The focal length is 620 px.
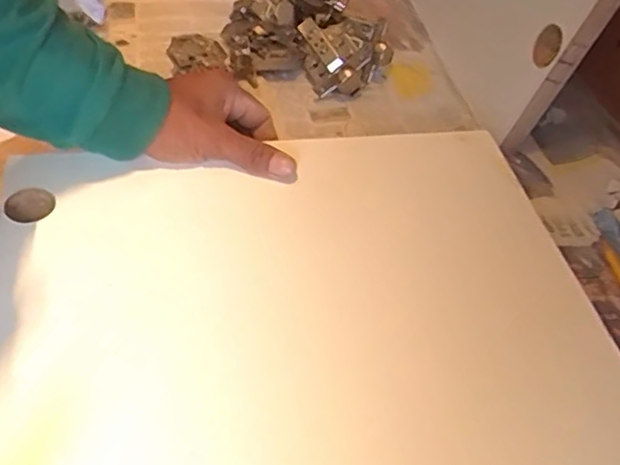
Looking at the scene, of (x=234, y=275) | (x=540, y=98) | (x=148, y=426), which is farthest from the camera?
(x=540, y=98)

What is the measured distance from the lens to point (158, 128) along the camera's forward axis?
457mm

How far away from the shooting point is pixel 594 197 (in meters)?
0.53

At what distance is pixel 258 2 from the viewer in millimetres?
601

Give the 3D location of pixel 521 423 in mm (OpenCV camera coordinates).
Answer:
(129, 117, 387)

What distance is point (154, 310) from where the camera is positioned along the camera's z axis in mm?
416

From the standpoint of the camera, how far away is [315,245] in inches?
18.56

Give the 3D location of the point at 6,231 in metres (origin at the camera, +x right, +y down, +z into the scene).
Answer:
(-0.209, -0.001, 0.419)

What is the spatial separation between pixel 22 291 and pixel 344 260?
22.3 cm

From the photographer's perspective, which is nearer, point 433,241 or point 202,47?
point 433,241

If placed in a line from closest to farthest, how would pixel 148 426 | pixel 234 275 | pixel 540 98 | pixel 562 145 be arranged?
pixel 148 426 < pixel 234 275 < pixel 540 98 < pixel 562 145

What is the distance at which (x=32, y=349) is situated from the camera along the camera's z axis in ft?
1.18

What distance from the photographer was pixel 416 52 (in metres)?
0.67

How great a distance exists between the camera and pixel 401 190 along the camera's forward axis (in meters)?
0.49

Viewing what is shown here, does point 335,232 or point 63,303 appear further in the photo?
point 335,232

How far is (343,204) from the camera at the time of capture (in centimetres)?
48.6

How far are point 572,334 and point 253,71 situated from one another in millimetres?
372

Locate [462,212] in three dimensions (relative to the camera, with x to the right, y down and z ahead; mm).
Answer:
(119, -16, 488)

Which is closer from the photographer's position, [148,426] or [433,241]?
[148,426]

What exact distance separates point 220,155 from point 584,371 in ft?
0.94

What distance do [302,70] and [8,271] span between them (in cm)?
35.0

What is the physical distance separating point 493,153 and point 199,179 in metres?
0.24

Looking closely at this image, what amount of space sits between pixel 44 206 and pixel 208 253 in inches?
4.82
